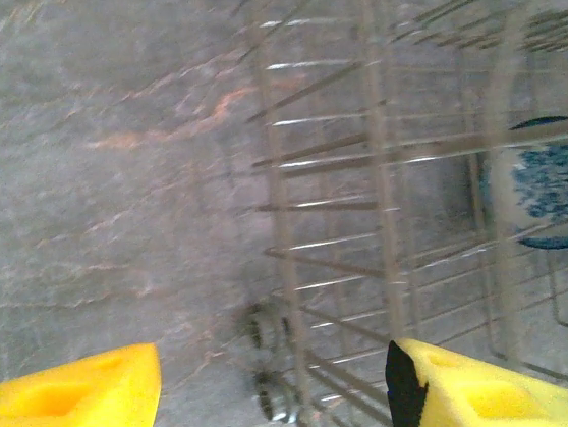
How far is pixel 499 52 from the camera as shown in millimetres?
455

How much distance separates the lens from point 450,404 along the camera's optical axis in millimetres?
65

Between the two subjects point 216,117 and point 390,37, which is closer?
point 216,117

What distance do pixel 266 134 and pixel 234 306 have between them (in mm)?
134

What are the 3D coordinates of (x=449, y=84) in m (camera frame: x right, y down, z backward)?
(0.169, -0.132, -0.415)

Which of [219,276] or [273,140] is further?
[273,140]

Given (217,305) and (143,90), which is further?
(217,305)

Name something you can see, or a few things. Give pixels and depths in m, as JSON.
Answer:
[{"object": "blue-patterned bowl", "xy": [555, 179], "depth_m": 0.396}]

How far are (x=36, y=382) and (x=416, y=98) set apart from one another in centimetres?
39.2

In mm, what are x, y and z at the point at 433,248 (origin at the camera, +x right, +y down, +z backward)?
(146, 34, -398)

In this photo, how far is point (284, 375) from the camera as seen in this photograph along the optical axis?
31.5 cm

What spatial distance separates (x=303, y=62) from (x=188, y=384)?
265 mm

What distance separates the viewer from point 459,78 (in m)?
0.422

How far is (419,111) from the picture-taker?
39.4 cm

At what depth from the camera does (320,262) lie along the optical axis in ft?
1.084

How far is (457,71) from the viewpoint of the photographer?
1.381 feet

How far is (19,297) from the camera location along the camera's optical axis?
0.232 meters

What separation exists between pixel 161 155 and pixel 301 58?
5.67 inches
